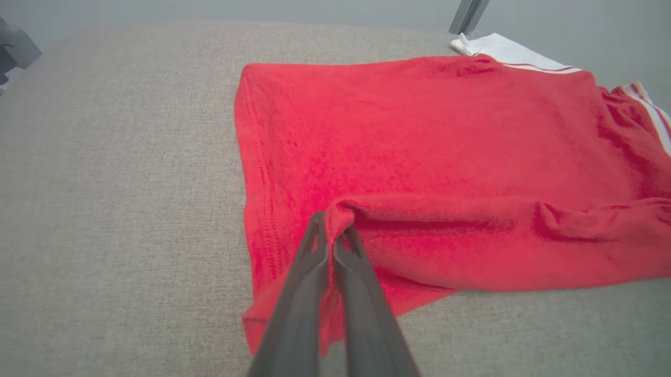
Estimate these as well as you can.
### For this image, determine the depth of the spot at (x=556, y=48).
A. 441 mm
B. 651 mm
B

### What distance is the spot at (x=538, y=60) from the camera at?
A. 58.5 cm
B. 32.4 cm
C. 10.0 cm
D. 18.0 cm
B

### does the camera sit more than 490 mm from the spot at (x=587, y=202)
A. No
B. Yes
A

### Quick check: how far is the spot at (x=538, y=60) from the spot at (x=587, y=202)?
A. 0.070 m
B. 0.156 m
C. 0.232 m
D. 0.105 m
C

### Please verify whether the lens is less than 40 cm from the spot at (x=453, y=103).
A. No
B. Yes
B

